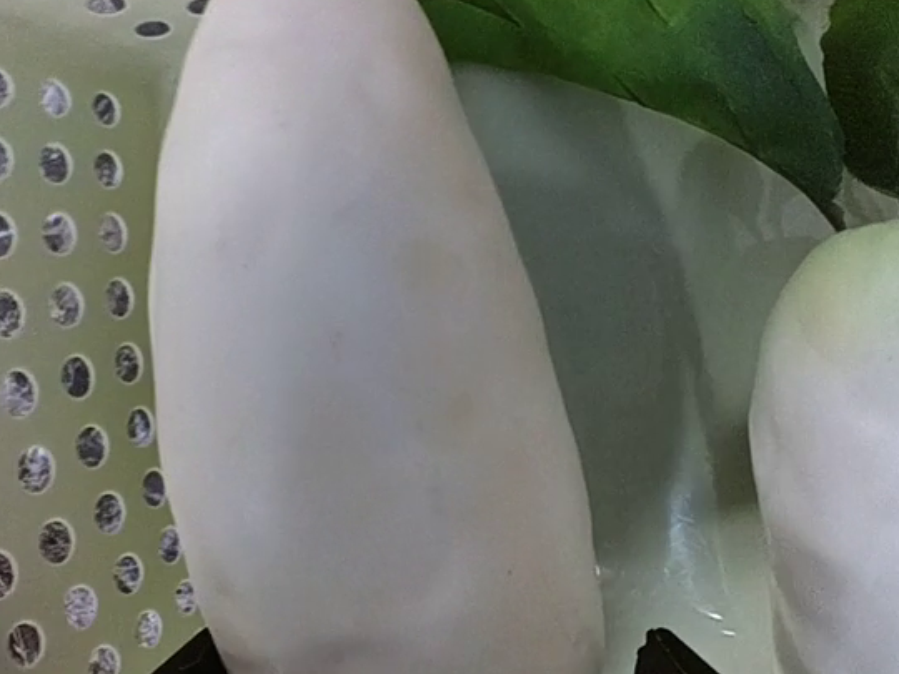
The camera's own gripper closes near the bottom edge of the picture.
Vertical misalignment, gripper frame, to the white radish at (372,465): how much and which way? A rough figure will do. 5cm up
